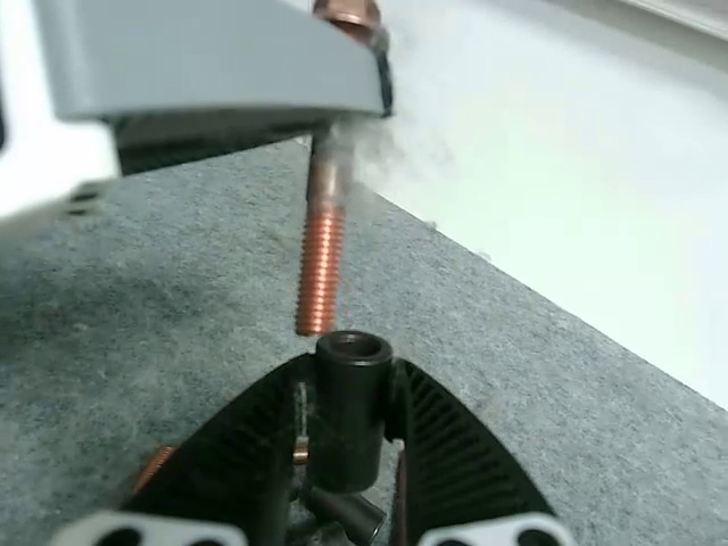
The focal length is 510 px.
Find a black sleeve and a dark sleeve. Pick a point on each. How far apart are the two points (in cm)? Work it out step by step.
Black sleeve: at (350, 403), depth ≈ 11.9 cm
Dark sleeve: at (354, 515), depth ≈ 22.0 cm
Gap in the image plane ≈ 7.3 cm
Depth gap = 22.0 − 11.9 = 10.1 cm
Distance = √(gap in the image plane² + depth gap²) = √(7.3² + 10.1²) = 12.5 cm
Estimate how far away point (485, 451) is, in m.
0.095
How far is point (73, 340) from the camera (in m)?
0.262
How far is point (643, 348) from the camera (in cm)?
44.5
